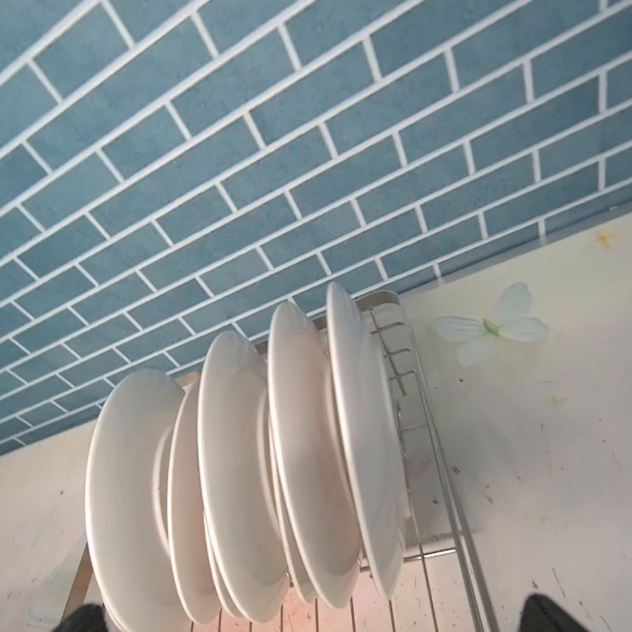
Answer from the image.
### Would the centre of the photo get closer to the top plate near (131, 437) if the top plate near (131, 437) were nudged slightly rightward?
yes

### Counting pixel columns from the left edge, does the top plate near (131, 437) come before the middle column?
yes

